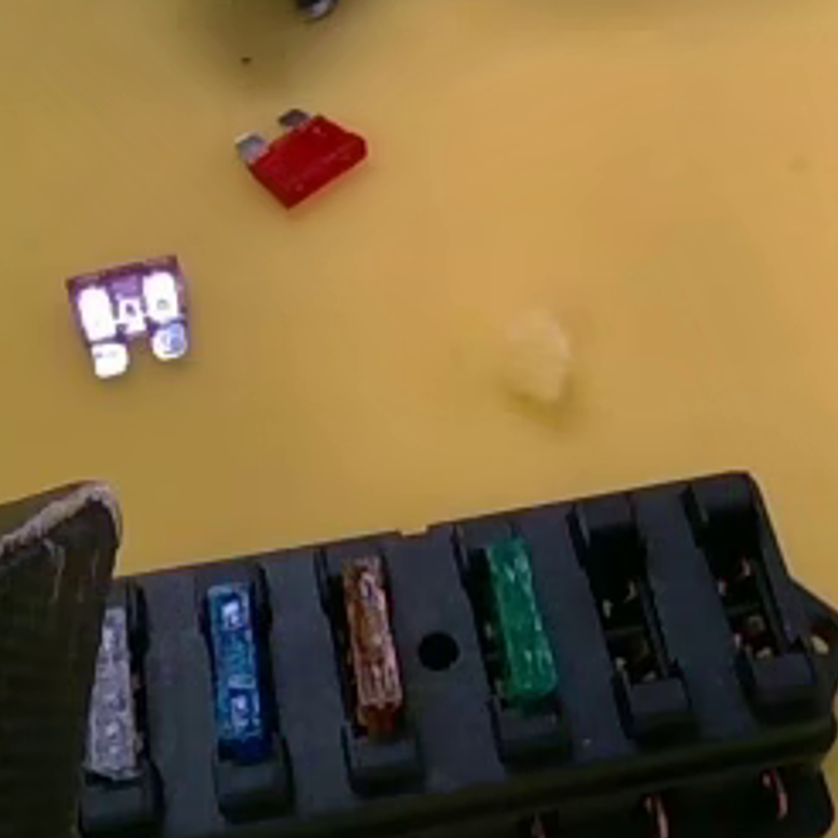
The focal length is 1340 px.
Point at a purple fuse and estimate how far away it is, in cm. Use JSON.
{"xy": [127, 308], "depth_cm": 21.7}
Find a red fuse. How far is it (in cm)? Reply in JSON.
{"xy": [308, 154], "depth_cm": 23.5}
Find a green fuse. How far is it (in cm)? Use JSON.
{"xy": [529, 665], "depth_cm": 15.3}
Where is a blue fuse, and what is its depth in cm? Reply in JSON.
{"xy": [240, 700], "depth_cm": 15.0}
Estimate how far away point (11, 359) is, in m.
0.215
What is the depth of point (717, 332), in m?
0.221
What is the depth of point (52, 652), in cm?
8.8
